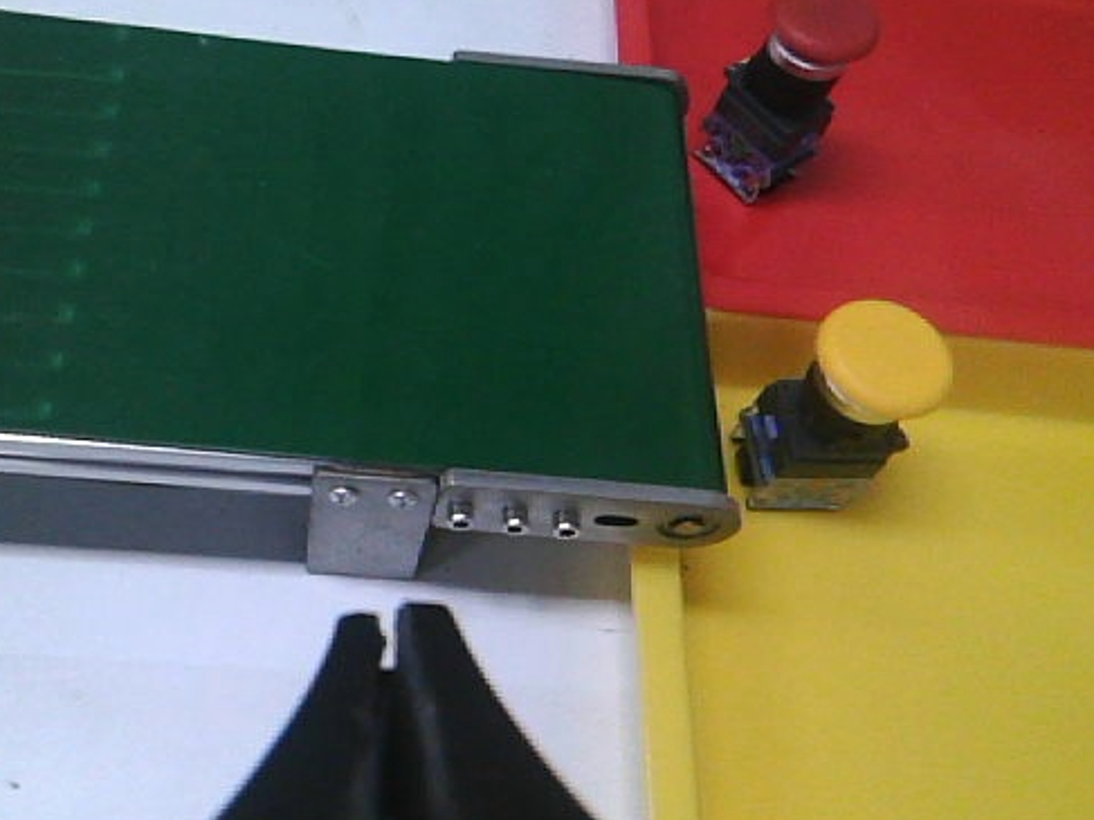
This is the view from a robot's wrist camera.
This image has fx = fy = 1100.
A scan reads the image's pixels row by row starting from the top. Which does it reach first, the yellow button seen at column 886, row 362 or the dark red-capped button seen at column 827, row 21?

The dark red-capped button.

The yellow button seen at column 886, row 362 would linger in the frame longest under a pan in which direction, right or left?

Right.

